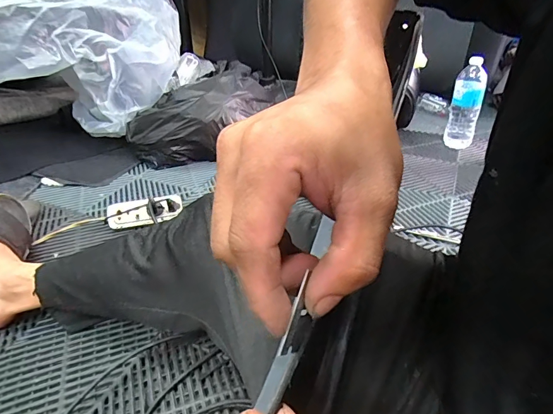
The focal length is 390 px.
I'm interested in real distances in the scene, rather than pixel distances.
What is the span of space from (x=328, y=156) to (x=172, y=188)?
0.885 meters

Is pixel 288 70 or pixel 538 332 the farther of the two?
pixel 288 70

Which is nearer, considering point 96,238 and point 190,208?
point 190,208

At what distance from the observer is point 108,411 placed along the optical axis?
519 millimetres

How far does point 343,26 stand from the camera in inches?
8.76

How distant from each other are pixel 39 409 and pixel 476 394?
535 millimetres

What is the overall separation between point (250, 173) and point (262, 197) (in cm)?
1.1

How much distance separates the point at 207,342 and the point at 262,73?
40.96 inches

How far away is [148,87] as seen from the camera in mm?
1078

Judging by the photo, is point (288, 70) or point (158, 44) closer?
point (158, 44)

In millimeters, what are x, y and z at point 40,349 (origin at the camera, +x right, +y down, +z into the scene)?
(-363, 218, 595)

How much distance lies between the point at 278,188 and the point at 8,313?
2.152 feet

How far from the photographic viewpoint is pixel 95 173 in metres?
1.046

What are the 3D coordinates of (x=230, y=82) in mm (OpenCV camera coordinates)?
(-123, -332, 1039)

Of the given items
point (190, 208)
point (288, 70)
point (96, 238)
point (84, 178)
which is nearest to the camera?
point (190, 208)

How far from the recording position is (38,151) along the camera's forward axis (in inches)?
43.08

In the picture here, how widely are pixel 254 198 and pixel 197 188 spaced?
2.834 ft

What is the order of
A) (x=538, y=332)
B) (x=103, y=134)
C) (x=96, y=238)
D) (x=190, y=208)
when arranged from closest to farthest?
(x=538, y=332)
(x=190, y=208)
(x=96, y=238)
(x=103, y=134)

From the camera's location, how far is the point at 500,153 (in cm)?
25.3

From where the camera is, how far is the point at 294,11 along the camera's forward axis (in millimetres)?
1487

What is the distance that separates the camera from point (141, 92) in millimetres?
1071

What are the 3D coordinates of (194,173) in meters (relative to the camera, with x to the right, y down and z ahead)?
(-0.227, -0.093, 1.066)

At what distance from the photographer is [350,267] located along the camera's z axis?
16.3cm
